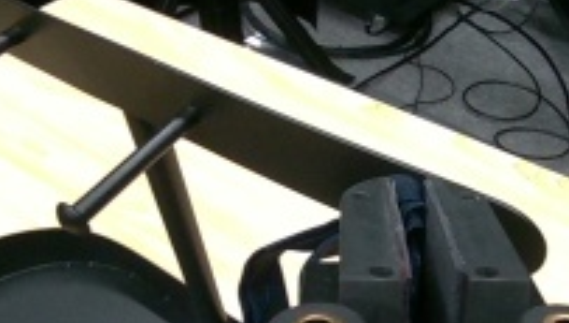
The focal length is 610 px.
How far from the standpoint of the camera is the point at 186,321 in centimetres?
32.0

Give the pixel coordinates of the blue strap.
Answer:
(407, 200)

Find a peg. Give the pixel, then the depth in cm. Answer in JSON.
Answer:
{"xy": [121, 172], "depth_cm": 14.5}

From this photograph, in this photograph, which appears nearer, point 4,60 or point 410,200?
point 410,200

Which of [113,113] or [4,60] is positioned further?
[4,60]

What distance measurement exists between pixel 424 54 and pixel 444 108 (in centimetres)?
22.4

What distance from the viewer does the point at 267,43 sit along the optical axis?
1.681 m

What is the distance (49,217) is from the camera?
1.308 ft

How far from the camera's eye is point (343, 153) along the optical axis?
5.06 inches

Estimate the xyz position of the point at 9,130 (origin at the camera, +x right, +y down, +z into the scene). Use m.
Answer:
(-0.195, -0.021, 0.467)

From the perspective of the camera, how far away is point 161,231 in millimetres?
383

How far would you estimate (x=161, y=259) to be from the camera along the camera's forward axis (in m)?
0.368

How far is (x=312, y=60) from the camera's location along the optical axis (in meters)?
1.514

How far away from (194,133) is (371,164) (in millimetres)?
63

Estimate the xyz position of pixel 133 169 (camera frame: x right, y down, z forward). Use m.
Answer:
(-0.034, 0.002, 0.146)

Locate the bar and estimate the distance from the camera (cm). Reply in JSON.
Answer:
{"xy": [186, 85], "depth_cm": 15.4}

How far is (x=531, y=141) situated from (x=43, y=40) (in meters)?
1.314

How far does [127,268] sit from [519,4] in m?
1.700

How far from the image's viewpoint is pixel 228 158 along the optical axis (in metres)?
0.161
